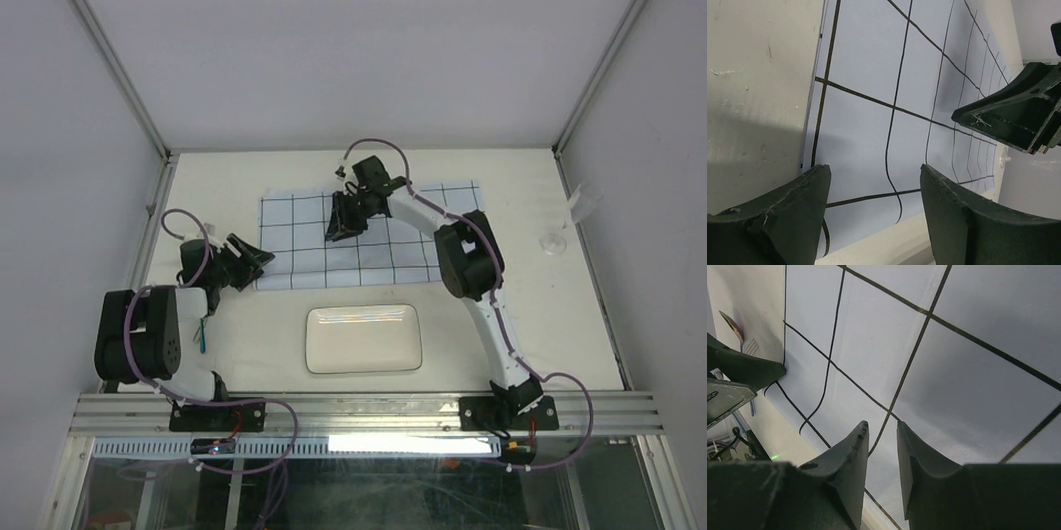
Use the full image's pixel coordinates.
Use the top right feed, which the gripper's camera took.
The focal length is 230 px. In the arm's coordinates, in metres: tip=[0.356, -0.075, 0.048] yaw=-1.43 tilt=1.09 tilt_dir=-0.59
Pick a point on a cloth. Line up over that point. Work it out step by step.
Cloth: pixel (862, 105)
Where the gripper would land: (840, 162)
Gap right in the picture ≈ 0.022 m
Gap up in the picture ≈ 0.042 m
Picture right, in the arm's axes = (cos(yaw), sin(yaw)) = (cos(-1.43), sin(-1.43)) = (0.140, -0.990)
Picture up, in the arm's axes = (-sin(yaw), cos(yaw)) = (0.990, 0.140)
Move = gap right · picture right + gap up · picture up = 0.022 · (0.140, -0.990) + 0.042 · (0.990, 0.140) = (0.045, -0.016) m
Target = tip + move = (0.356, -0.075) + (0.045, -0.016) = (0.401, -0.091) m
Length of the move = √(0.045² + (-0.016)²) = 0.048 m
Lined up before moving (within 0.02 m)? 0.048 ≥ 0.02, so no
